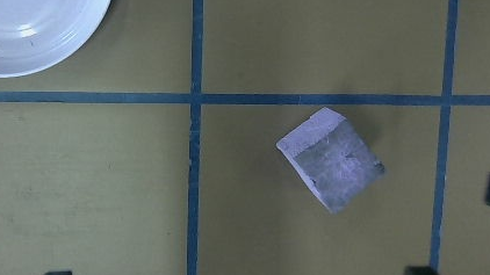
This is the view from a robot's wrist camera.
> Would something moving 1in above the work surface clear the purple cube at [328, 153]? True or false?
False
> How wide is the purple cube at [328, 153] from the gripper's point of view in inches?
2.3
